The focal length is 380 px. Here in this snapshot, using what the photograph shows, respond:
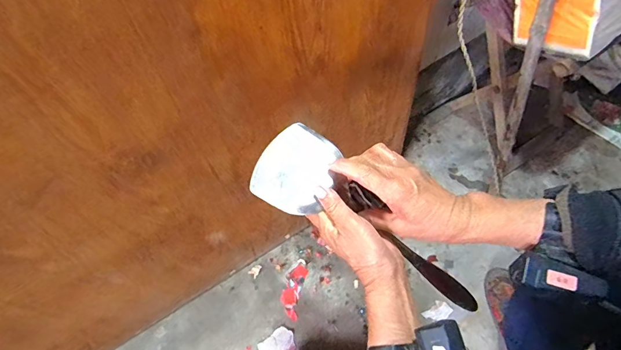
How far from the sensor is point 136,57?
1.253 ft

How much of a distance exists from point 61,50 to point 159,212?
0.296 m

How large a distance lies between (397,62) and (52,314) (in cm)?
71.9

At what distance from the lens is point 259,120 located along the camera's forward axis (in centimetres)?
56.2

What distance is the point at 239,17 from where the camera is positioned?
41.8cm

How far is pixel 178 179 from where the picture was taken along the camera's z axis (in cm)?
54.9

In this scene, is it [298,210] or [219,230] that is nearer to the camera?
[298,210]

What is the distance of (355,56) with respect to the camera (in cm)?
58.7

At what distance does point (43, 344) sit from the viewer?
26.30 inches

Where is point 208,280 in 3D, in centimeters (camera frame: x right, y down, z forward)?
(-22.5, 23.4, 83.6)

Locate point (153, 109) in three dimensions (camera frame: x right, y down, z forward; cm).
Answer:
(-18.3, -7.6, 44.0)

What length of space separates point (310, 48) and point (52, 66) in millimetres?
298

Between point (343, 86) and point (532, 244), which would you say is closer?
point (532, 244)

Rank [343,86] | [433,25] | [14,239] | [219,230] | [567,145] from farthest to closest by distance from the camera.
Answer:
1. [567,145]
2. [433,25]
3. [219,230]
4. [343,86]
5. [14,239]

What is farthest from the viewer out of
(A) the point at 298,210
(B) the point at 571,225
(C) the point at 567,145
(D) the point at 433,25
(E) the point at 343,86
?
(C) the point at 567,145

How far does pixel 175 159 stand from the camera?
0.518 m

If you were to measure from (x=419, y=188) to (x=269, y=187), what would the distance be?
0.513 ft

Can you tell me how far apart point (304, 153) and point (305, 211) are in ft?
0.215

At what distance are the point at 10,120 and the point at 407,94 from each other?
63.0 centimetres

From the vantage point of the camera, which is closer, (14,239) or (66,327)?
(14,239)

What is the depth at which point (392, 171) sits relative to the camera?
14.65 inches

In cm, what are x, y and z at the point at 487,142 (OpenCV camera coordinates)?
(49.1, -9.1, 104.7)

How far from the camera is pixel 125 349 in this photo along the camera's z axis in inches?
32.70
